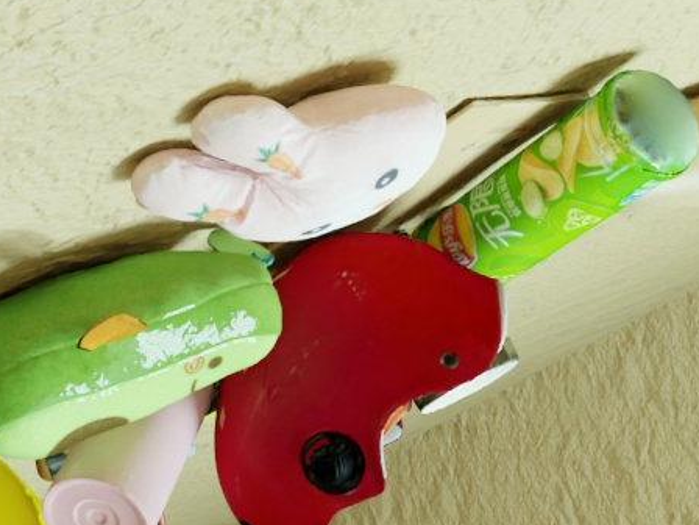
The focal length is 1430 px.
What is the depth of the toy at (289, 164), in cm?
67.7
